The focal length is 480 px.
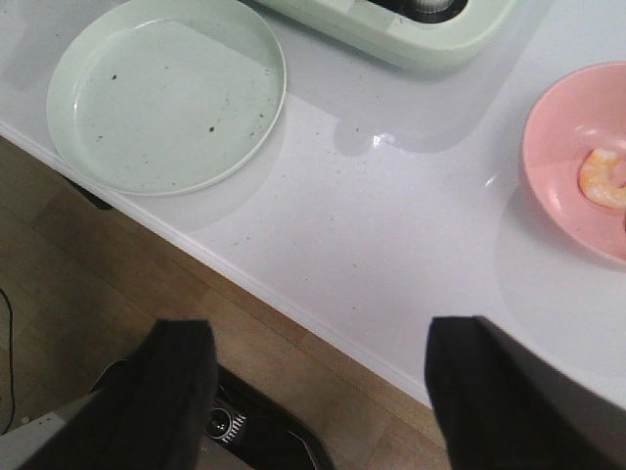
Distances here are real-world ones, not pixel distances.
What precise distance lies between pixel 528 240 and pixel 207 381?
0.282 meters

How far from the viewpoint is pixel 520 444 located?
7.6 centimetres

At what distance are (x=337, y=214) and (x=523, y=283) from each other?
131 millimetres

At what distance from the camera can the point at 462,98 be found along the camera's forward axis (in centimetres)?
36.9

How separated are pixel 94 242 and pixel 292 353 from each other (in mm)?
586

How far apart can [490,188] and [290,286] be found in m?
0.157

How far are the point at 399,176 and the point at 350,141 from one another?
46mm

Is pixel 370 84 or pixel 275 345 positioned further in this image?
pixel 275 345

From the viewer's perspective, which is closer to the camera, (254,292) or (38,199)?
(254,292)

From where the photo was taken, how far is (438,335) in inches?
4.13

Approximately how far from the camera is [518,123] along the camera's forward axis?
358 millimetres

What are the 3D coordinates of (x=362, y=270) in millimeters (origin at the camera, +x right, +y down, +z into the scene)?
(36, 32, 329)

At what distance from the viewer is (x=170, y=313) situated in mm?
1141

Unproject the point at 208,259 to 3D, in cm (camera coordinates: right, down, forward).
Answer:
(-7.2, 2.6, 34.1)

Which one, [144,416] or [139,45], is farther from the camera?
[139,45]

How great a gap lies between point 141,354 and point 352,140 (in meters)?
0.289

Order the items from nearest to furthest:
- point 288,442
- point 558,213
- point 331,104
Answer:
point 558,213 < point 331,104 < point 288,442

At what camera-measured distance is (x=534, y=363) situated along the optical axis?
8.8 centimetres

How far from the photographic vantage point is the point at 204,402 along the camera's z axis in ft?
0.330

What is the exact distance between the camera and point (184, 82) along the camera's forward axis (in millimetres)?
388

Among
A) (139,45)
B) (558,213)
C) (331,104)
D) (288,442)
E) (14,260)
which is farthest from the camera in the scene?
(14,260)

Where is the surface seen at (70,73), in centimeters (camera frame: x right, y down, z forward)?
(-19.2, -12.0, 39.0)

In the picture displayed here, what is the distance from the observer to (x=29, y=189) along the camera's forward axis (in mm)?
1300
